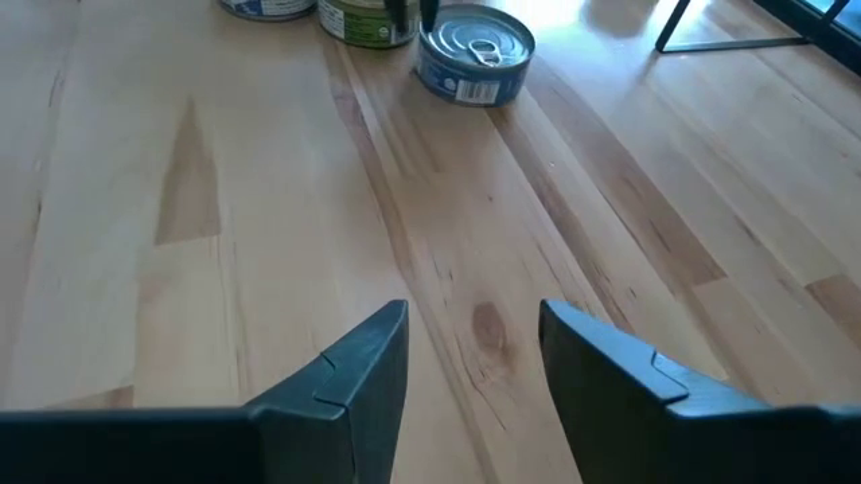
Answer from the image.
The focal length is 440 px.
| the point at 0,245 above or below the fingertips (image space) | above |
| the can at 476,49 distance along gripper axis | 23.8 centimetres |
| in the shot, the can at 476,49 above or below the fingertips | above |
